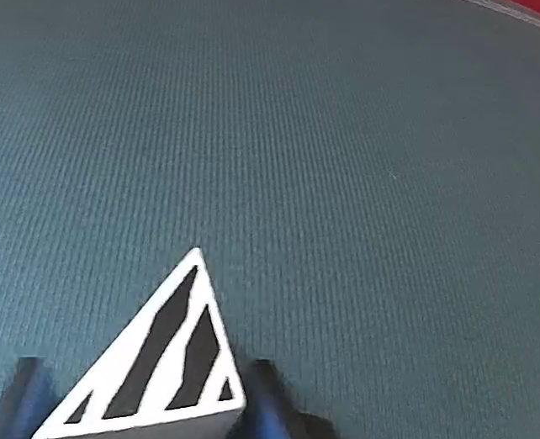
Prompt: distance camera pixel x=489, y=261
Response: approximately 19.2 cm

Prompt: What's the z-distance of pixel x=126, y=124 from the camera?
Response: approximately 19.4 cm

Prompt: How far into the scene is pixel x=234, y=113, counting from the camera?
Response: approximately 21.4 cm

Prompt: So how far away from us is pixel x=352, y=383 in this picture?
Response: approximately 14.2 cm

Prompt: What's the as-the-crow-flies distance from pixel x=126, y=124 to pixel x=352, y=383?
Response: approximately 12.5 cm

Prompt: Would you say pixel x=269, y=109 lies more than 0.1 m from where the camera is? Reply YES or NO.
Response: YES

